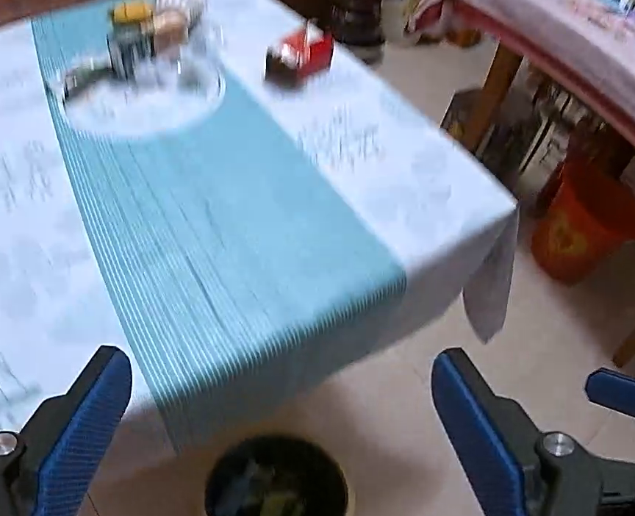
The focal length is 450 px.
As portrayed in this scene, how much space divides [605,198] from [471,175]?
1143 millimetres

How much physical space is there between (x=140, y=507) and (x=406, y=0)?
8.673ft

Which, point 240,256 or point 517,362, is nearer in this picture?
point 240,256

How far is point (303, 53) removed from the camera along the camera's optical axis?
1.709 ft

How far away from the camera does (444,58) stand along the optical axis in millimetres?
2290

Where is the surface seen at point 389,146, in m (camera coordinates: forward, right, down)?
(0.504, 0.083, -0.126)

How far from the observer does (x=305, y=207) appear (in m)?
0.422

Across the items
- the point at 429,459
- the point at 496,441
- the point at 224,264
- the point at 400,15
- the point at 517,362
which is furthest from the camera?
the point at 400,15

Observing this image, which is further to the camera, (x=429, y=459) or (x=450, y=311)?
(x=450, y=311)

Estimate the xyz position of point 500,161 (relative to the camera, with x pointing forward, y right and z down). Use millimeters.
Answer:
(1654, 727, -368)

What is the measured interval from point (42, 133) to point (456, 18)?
1155 millimetres

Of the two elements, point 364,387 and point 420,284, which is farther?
point 364,387

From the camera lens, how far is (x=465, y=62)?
2.324m

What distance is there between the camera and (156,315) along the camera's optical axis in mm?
327

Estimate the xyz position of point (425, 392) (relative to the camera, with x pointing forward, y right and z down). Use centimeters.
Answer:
(106.5, 26.8, 33.4)

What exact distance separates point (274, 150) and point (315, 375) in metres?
0.234

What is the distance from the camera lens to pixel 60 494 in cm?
7.0

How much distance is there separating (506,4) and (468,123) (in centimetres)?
48.7

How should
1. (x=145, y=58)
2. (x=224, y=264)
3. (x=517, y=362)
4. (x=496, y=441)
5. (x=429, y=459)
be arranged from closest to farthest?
(x=496, y=441) → (x=224, y=264) → (x=145, y=58) → (x=429, y=459) → (x=517, y=362)

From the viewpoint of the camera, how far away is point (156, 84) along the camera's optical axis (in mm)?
503

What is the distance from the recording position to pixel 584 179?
131.8 centimetres

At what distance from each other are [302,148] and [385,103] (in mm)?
160

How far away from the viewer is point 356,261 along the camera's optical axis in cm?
39.5
